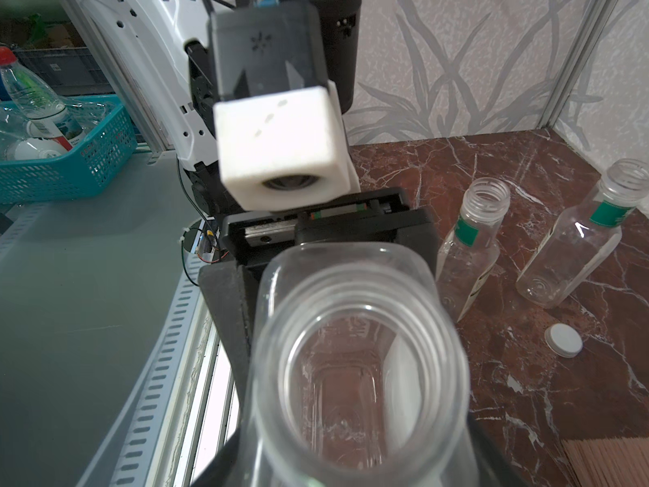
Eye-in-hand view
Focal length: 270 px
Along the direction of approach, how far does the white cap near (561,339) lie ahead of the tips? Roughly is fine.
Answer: 21 centimeters.
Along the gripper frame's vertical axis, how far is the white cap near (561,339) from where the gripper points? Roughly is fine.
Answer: Down 18 centimeters.
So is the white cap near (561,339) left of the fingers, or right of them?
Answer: Right.
